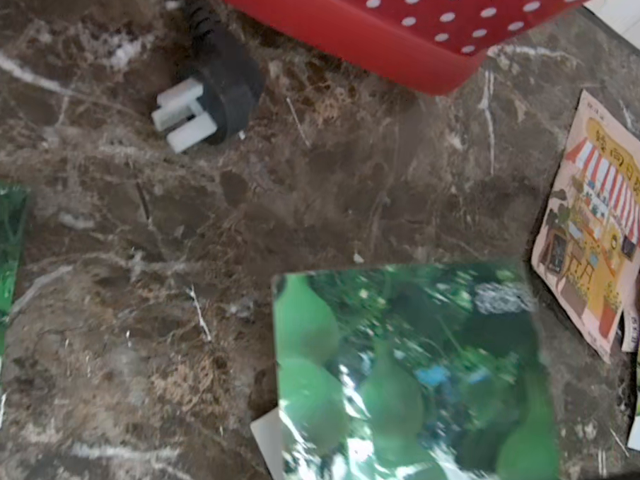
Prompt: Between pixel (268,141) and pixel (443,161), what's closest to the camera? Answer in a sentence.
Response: In the comparison between pixel (268,141) and pixel (443,161), the closer to the camera is pixel (268,141).

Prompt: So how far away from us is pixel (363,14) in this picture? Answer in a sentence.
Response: Measured from the camera, pixel (363,14) is 25.2 cm away.

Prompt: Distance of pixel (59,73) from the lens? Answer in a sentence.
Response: Seen from the camera, pixel (59,73) lies at a depth of 18.2 cm.

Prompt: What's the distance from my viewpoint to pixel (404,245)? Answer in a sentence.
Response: Pixel (404,245) has a depth from the camera of 31.0 cm.

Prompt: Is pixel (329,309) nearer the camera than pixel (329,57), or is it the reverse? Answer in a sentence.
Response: In this photo, of pixel (329,309) and pixel (329,57), the one closer to the camera is pixel (329,309).

